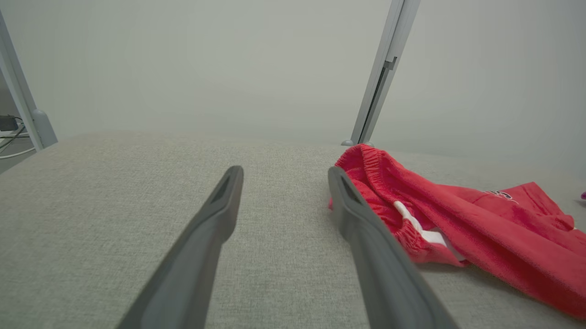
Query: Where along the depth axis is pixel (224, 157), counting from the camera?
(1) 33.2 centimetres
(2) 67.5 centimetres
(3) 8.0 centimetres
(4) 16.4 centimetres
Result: 1
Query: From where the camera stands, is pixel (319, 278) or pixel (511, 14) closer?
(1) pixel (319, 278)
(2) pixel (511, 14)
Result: 1
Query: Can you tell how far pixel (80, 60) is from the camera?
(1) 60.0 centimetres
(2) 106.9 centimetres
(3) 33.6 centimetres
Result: 1
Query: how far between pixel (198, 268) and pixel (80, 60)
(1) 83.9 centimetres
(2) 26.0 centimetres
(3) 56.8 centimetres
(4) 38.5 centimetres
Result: 1
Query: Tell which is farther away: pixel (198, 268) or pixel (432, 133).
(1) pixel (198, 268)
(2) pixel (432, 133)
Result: 2
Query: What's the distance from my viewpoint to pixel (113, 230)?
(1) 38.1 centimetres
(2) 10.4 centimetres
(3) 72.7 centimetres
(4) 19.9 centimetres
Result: 4
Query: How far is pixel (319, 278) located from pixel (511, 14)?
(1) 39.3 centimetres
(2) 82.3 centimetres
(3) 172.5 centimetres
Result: 2
